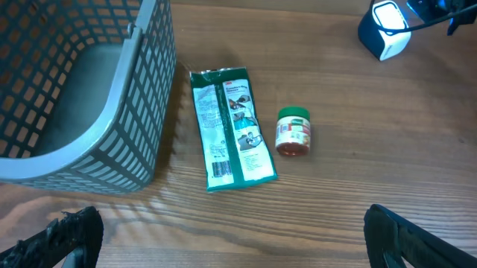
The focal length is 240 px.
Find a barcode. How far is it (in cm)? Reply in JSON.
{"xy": [220, 167], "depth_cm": 47.2}
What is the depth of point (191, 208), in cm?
45.1
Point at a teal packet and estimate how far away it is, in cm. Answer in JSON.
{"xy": [237, 156], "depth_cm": 48.4}
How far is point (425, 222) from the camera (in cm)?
45.2
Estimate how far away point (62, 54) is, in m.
0.541
